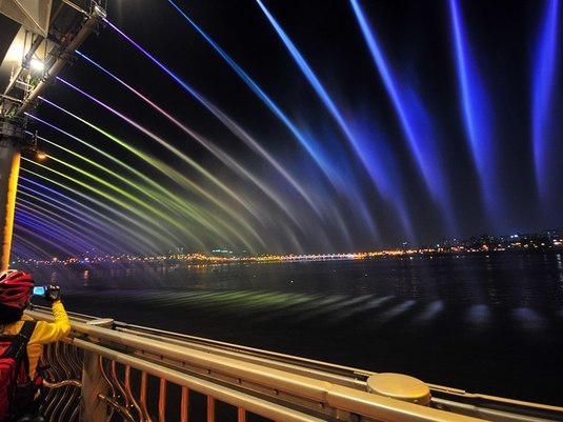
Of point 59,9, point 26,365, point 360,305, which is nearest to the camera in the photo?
point 26,365

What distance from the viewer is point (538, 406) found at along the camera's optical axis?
1787mm

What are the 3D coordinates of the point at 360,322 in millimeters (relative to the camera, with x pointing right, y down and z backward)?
(7205, 10276, -30125)

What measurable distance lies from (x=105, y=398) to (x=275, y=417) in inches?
88.5

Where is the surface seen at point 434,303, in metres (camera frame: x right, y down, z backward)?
(19.01, 11.60, -41.38)

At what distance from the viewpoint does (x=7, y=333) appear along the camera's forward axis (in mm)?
2725

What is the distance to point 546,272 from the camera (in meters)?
82.7

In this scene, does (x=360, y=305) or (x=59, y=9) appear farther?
(x=360, y=305)

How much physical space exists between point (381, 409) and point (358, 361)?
20.1 m

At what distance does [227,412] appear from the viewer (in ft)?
41.7

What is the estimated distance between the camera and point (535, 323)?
2987cm

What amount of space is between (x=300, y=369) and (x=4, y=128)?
21533 mm

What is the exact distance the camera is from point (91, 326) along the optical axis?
3.09 metres

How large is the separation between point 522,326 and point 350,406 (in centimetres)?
3538

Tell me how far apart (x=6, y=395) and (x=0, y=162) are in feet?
65.1

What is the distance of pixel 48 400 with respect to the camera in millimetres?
4420

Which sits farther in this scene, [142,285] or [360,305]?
[142,285]

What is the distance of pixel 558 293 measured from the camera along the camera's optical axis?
4768 centimetres

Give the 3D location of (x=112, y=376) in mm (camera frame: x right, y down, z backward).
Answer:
(-1620, 1577, -3013)

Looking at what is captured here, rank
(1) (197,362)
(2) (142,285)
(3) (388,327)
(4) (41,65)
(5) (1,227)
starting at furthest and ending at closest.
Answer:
(2) (142,285)
(3) (388,327)
(5) (1,227)
(4) (41,65)
(1) (197,362)

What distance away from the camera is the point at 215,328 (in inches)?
1061

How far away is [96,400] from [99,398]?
0.03 meters

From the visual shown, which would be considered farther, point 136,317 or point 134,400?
point 136,317
